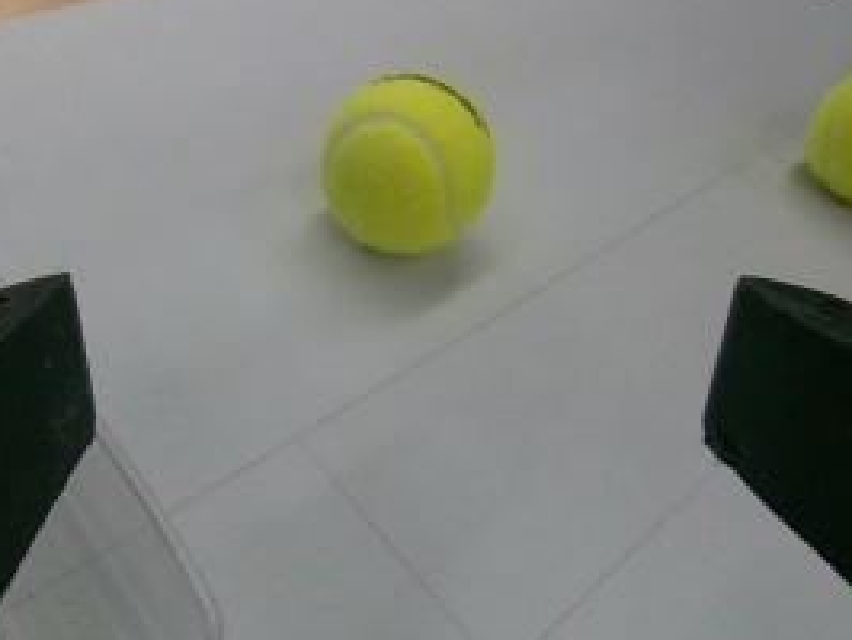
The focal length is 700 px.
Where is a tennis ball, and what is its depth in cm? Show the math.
Pixel: (408, 155)
Edge pixels: (342, 227), (467, 102)
Size in pixels = √((467 - 342)² + (227 - 102)²) = 177 px
Actual size ≈ 6.1 cm
Distance = focal length × actual size / size in pixels = 700 × 6.1 / 177 = 24.1 cm
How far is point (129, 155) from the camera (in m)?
0.30
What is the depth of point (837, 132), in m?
0.32
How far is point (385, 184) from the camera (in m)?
0.24
